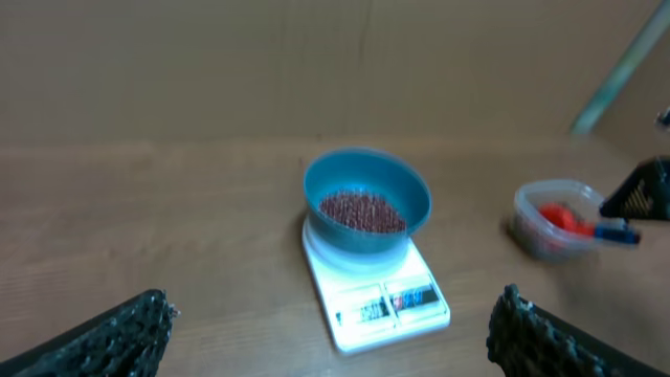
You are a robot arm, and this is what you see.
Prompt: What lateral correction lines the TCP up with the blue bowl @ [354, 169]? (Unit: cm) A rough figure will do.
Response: Right by 3 cm.

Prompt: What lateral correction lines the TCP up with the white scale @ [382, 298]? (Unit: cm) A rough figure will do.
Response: Right by 6 cm.

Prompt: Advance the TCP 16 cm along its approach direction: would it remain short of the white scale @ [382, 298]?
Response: Yes.

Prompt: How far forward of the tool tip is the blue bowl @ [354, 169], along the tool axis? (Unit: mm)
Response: 405 mm.

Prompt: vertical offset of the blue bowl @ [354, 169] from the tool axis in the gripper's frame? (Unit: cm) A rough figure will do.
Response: Down by 13 cm.

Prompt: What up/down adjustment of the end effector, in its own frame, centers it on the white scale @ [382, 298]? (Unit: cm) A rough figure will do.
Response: Down by 23 cm.

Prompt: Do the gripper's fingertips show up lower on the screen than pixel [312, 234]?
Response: Yes.

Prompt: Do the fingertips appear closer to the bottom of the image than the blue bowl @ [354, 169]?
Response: Yes.

